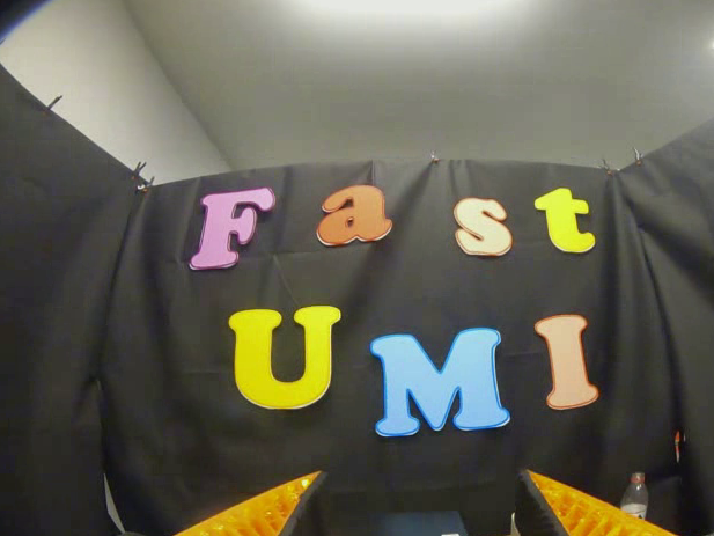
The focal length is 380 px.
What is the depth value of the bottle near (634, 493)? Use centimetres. about 46.0 cm
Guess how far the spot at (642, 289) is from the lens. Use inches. about 36.5 in
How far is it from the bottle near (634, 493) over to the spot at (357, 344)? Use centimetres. about 80.6 cm
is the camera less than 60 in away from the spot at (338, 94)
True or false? false
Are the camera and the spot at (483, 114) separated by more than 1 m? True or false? true
